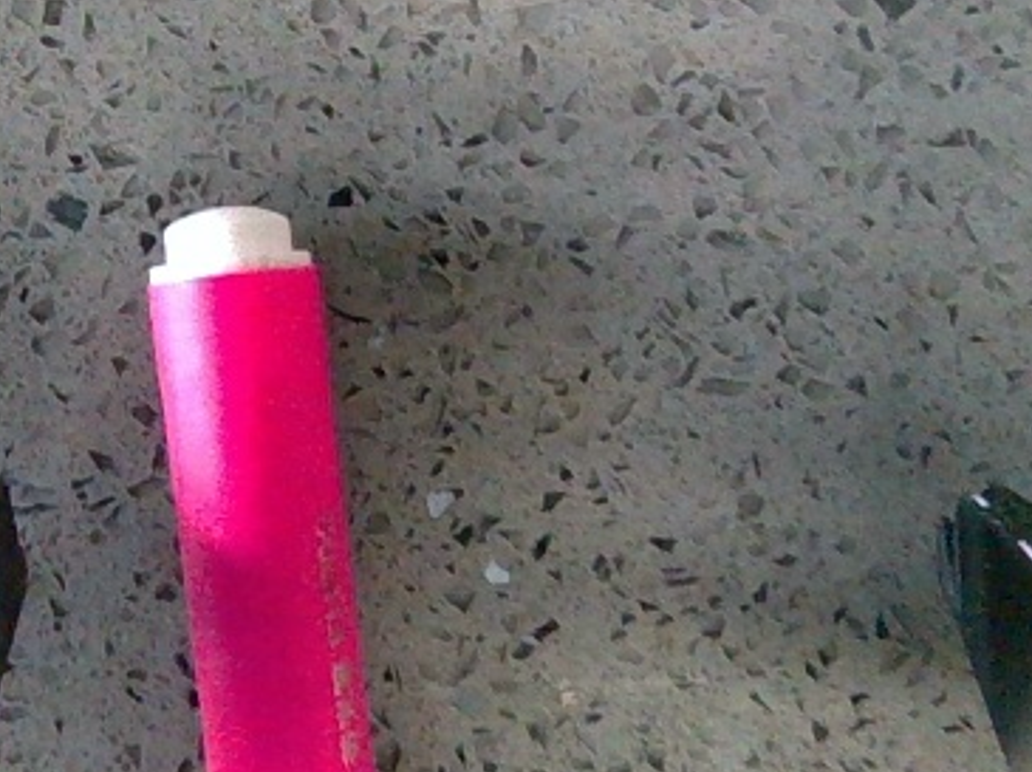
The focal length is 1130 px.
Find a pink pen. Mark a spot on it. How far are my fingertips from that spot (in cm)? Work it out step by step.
Where the fingertips would meet: pixel (462, 518), depth: about 10.0 cm
Pink pen: pixel (238, 301), depth: about 9.7 cm
Forward = object depth - fingertip depth = 9.7 - 10.0 = -0.3 cm
Right of the fingertips: about -1.9 cm
Down from the fingertips: about -1.9 cm
Total distance = sqrt(forward^2 + right^2 + down^2) = sqrt((-0.3)^2 + (-1.9)^2 + (-1.9)^2) = 2.7 cm
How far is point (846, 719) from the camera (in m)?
0.109
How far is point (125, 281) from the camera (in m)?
0.111
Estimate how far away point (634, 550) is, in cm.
11.0
